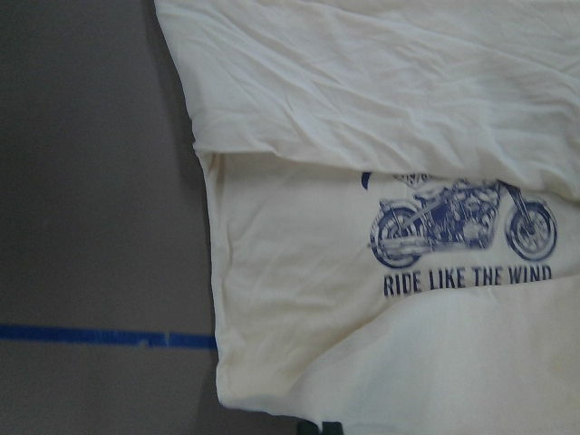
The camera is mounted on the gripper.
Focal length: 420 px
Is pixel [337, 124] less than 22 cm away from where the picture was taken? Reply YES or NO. NO
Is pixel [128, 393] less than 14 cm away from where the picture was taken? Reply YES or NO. NO
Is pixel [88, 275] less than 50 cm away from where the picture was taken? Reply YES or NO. YES
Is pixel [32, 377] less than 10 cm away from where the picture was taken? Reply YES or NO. NO
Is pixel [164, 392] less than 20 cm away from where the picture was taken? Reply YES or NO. NO
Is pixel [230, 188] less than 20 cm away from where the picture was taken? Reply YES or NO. NO
